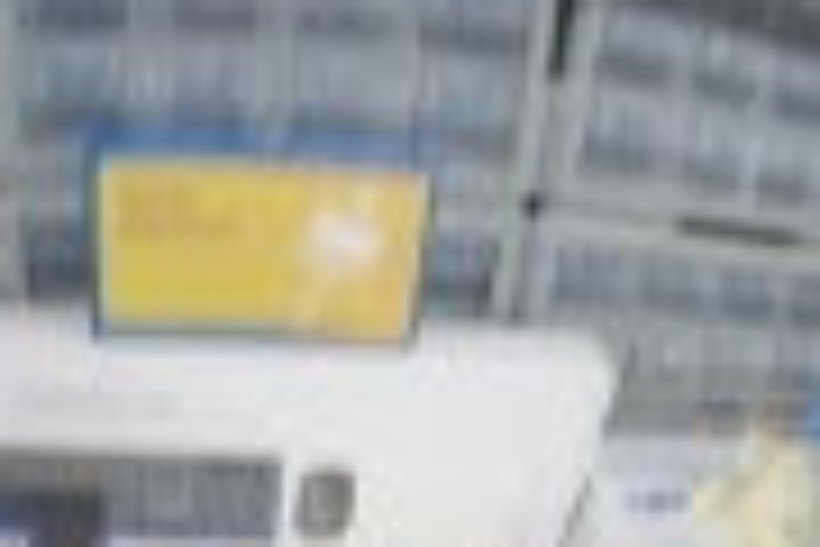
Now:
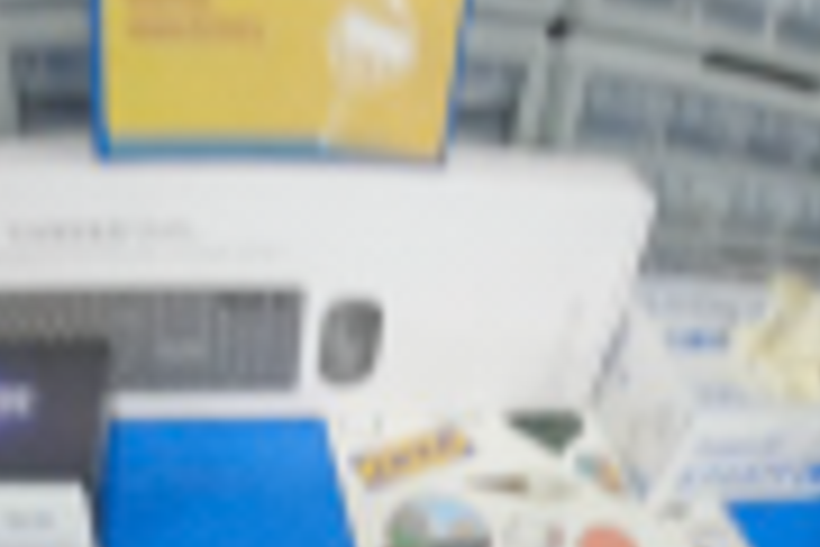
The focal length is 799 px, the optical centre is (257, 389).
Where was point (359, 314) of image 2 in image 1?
[333, 480]
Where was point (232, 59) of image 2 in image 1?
[215, 253]
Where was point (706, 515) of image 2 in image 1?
out of view
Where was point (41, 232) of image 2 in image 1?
[44, 397]
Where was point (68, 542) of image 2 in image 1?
out of view
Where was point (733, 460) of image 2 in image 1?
out of view
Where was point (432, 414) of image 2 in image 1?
out of view
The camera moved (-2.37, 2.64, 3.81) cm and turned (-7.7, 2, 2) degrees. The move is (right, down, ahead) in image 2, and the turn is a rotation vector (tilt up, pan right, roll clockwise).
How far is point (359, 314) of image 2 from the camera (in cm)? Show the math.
Match in image 1: (333, 480)
Lens distortion: small
Without the rotation = (333, 480) rotated by (7.7, -2, -2) degrees = (306, 370)
Shift in y = 370 - 314 = 56 px
Pixels from centre = 370 - 389 = -19 px
Depth = (focal length * move down - pixels from centre * move ahead) / shift = (799 * 2.64 - (-19) * 3.81) / 56 = (2109.36 - (-72.39)) / 56 = 2181.75 / 56 = 39.0 cm
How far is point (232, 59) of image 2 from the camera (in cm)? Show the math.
Match in image 1: (215, 253)
Lens distortion: too large to triangulate
Estimated depth ≈ 30.1 cm
